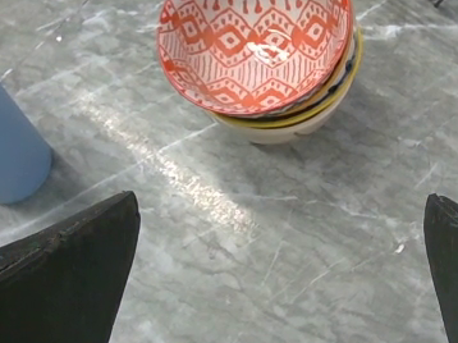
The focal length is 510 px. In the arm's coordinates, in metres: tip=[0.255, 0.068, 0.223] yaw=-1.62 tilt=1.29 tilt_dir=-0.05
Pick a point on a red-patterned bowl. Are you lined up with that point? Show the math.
Red-patterned bowl: pixel (256, 22)
Where the gripper would land, going straight down: (291, 297)
Gap right in the image ≈ -0.024 m
Gap up in the image ≈ 0.173 m
Image right, in the arm's axes = (cos(yaw), sin(yaw)) = (cos(-1.62), sin(-1.62)) = (-0.049, -0.999)
Image up, in the arm's axes = (-sin(yaw), cos(yaw)) = (0.999, -0.049)
Move = gap right × image right + gap up × image up = -0.024 × (-0.049, -0.999) + 0.173 × (0.999, -0.049) = (0.174, 0.015) m
Goal = tip + move = (0.255, 0.068) + (0.174, 0.015) = (0.429, 0.083) m
Distance to move = √(0.174² + 0.015²) = 0.175 m
Lined up (within 0.02 m)? 0.175 ≥ 0.02, so no
